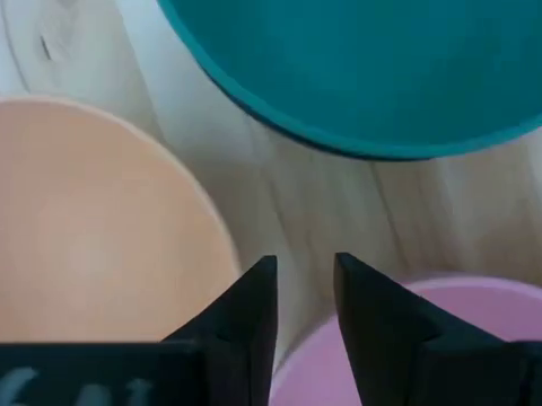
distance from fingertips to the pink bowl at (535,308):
8.5 cm.
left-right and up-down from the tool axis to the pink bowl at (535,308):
8.2 cm to the right, 2.1 cm down.
